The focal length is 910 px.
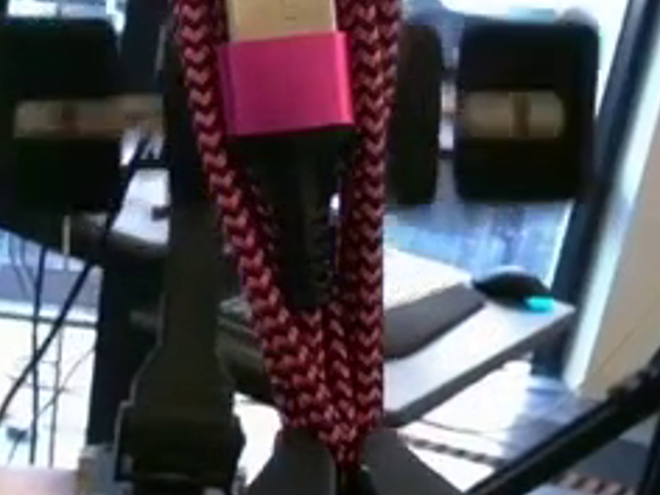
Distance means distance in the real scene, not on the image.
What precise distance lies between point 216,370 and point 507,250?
3.14 m

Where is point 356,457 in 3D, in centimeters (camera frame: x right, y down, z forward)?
(0.3, 2.2, 9.5)

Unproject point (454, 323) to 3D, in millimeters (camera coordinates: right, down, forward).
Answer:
(161, 102, 1214)

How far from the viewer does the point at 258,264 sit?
106 millimetres

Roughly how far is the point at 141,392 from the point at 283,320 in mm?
526

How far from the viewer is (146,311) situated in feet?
3.42

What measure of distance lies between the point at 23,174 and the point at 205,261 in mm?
374

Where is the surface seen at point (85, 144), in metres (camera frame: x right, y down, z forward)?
(-0.075, -0.031, 0.274)

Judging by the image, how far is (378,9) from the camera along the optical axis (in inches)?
4.35

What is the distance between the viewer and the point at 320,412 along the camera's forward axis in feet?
0.34

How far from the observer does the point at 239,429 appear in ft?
2.02

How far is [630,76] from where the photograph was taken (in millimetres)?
3599

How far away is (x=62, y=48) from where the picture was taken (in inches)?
10.69

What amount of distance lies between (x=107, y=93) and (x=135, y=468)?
39.6 cm

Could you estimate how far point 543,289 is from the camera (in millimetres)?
1412

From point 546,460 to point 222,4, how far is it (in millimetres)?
612

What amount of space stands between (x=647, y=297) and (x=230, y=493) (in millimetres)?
3183

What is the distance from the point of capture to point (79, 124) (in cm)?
27.2
